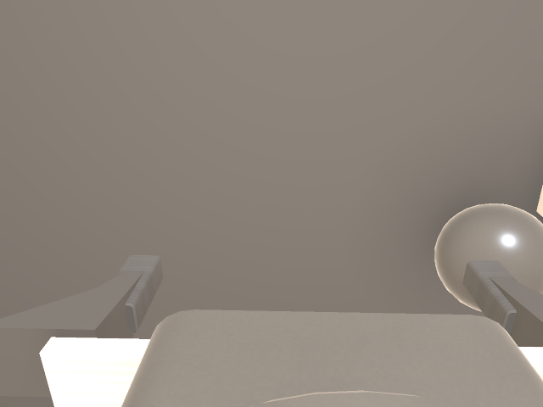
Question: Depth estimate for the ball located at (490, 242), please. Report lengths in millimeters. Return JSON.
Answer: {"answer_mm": 145}

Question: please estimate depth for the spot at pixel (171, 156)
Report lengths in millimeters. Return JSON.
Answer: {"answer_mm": 175}

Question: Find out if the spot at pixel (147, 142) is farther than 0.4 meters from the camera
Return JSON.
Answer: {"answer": false}

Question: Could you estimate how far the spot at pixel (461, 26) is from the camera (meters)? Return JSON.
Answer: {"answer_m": 0.147}

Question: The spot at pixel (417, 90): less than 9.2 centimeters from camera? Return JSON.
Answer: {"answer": false}

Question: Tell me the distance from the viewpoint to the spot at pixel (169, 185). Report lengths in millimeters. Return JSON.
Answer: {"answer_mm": 181}

